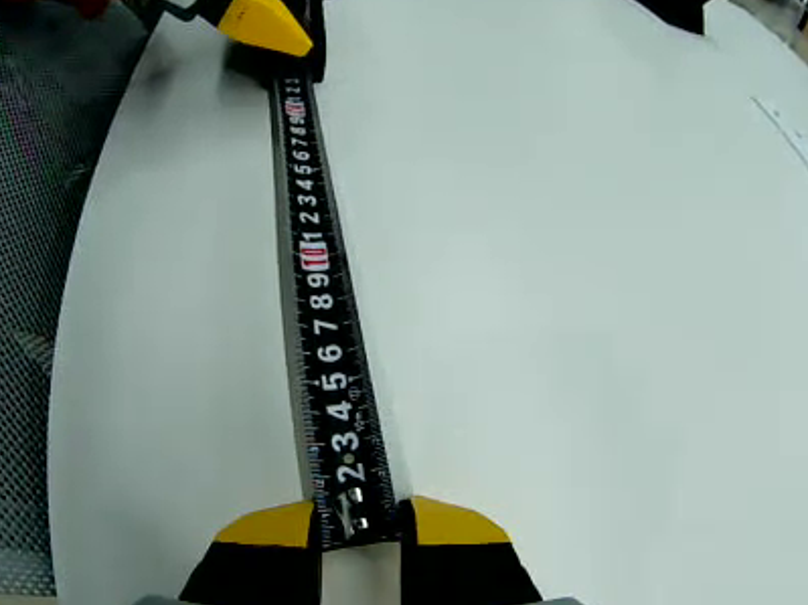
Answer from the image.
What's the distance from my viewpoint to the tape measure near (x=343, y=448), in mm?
118 millimeters
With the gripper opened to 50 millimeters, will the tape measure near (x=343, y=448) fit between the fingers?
yep
